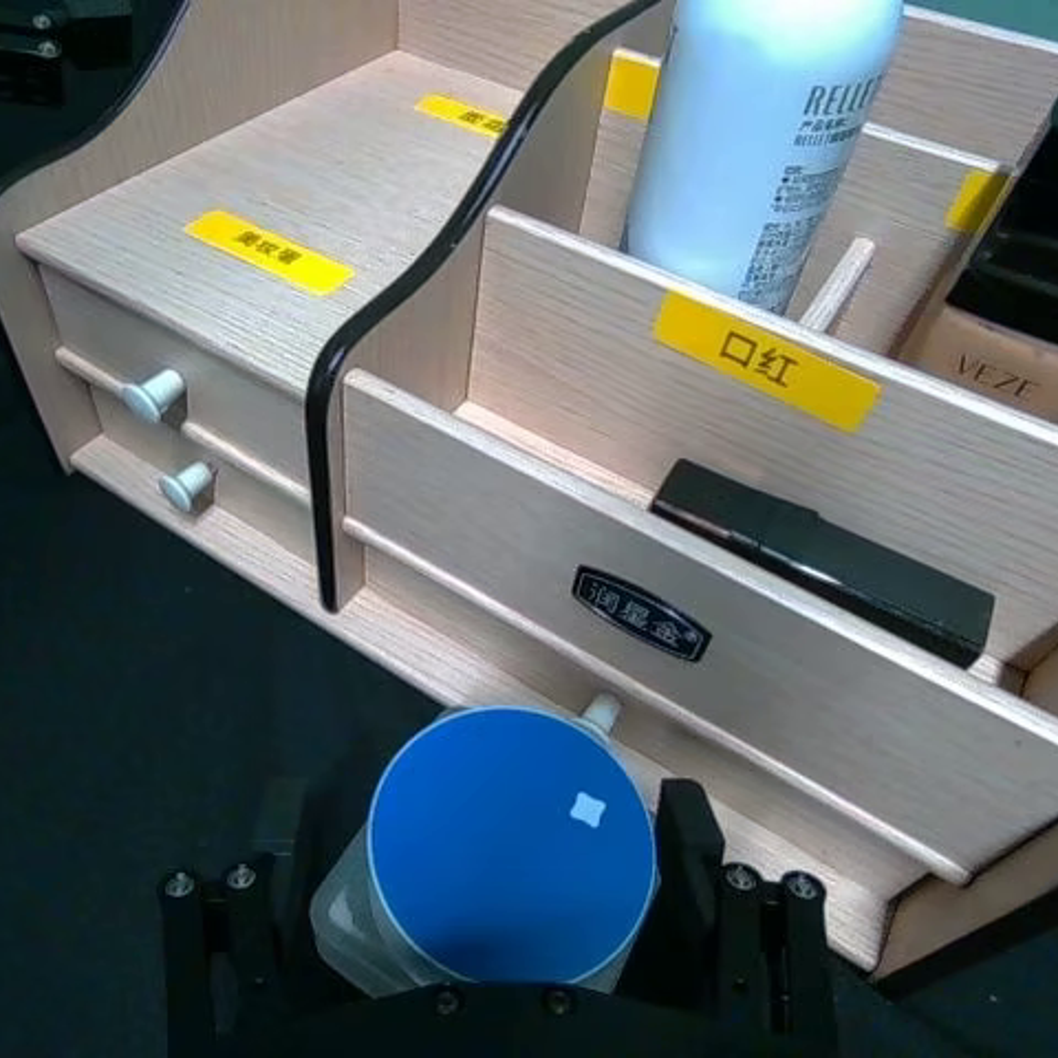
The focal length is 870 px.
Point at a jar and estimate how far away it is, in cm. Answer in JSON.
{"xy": [514, 843], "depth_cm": 16.0}
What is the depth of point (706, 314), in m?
0.192
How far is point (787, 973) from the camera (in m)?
0.123
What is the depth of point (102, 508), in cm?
27.7
